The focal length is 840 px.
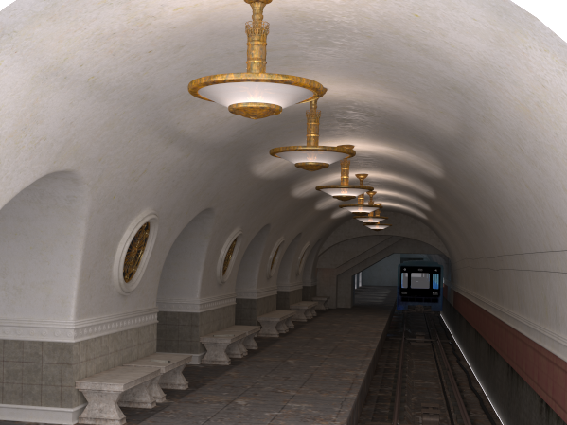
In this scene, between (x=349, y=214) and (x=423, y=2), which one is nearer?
(x=423, y=2)

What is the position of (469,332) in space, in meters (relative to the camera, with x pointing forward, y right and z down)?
(26.08, 5.71, 3.72)

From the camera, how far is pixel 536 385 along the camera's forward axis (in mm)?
11503

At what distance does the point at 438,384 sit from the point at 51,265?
566 inches

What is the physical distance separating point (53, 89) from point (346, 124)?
6.29m

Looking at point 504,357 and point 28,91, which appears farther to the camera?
point 504,357

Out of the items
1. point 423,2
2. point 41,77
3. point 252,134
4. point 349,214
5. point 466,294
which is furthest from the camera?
point 349,214

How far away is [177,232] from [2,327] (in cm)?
388

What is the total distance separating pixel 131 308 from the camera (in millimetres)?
11765

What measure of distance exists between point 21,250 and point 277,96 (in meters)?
4.95

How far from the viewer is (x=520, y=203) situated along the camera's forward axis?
399 inches

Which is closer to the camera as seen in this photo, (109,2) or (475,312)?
(109,2)

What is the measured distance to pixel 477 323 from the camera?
21.7 meters

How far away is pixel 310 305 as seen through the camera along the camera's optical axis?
1104 inches

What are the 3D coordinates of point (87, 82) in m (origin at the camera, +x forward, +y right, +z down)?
(7.14, -1.67, -1.10)

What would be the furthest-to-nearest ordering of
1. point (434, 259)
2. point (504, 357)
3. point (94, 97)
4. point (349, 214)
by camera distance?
point (434, 259) → point (349, 214) → point (504, 357) → point (94, 97)

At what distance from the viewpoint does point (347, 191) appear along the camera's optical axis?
47.2 feet

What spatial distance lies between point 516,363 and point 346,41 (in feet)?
26.0

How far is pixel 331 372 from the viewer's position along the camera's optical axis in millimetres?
15030

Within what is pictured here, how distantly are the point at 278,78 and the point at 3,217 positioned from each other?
4.99m

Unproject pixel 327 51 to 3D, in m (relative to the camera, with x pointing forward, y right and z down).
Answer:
(8.14, 0.42, -1.52)

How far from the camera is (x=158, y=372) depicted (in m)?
11.0

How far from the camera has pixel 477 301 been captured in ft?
71.2
